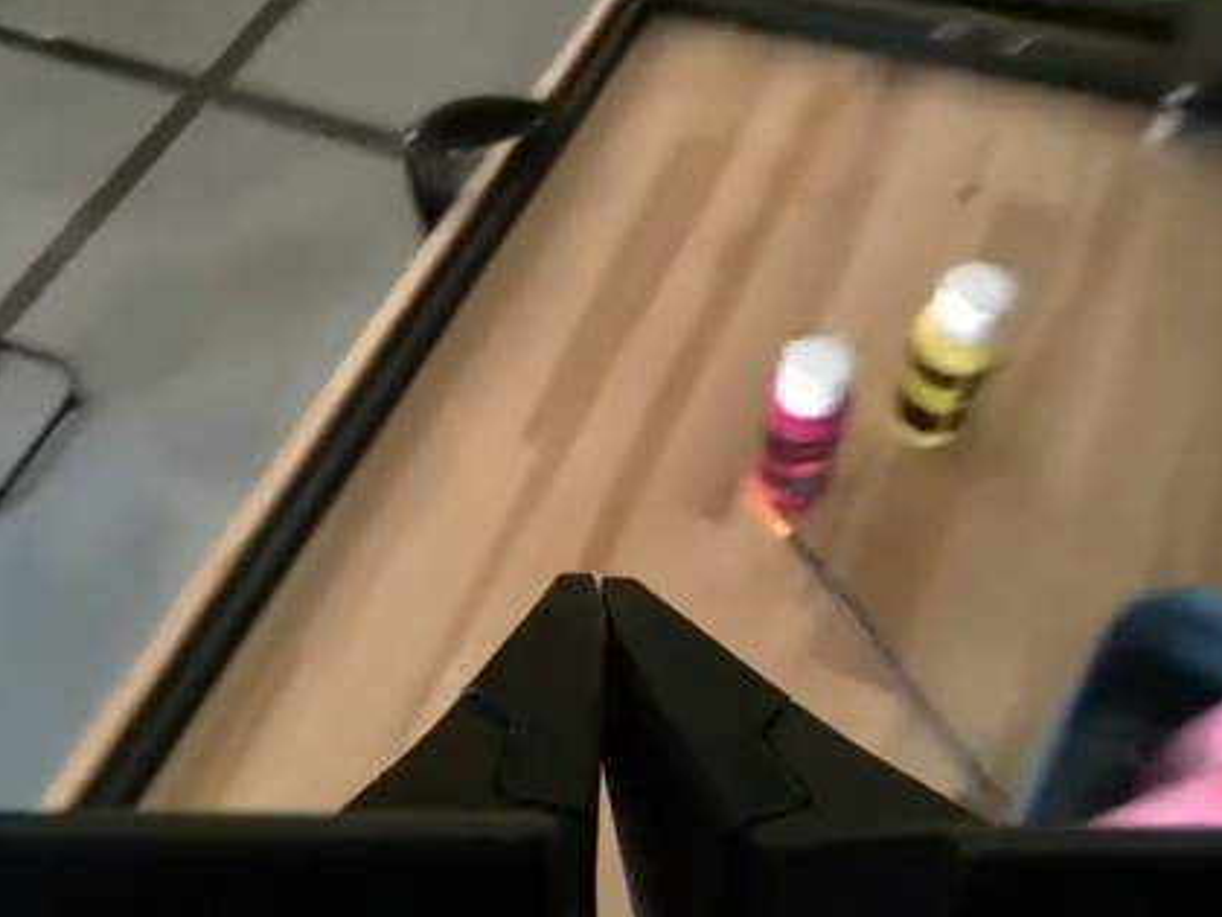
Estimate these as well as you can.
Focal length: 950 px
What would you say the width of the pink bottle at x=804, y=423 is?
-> 3.0 cm
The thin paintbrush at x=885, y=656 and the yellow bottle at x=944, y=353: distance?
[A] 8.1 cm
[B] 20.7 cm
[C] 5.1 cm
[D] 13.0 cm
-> D
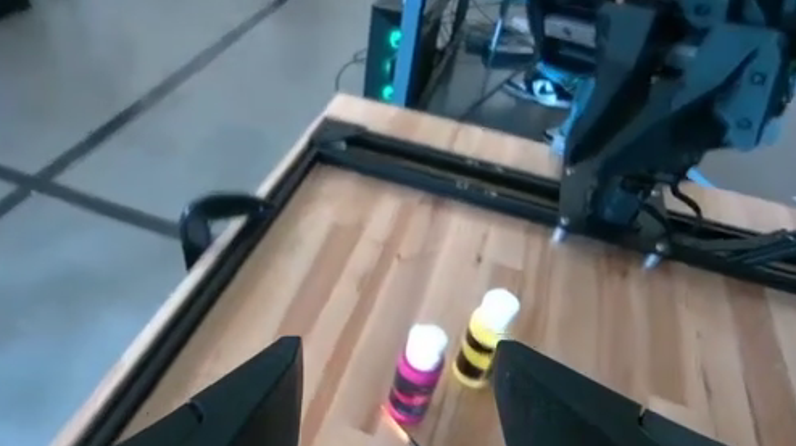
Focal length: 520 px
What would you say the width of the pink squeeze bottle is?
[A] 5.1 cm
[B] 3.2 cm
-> B
